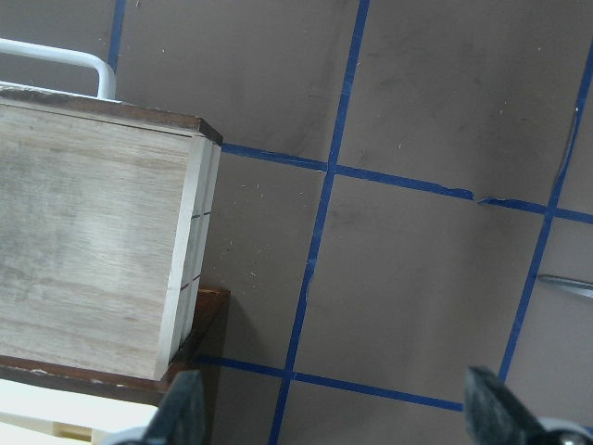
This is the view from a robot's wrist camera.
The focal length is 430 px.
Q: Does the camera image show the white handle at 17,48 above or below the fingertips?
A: above
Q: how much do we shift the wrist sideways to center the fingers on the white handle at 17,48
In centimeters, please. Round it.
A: 22 centimeters to the left
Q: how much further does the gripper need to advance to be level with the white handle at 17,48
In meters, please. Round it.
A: 0.17 meters
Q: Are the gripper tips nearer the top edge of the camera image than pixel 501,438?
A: yes
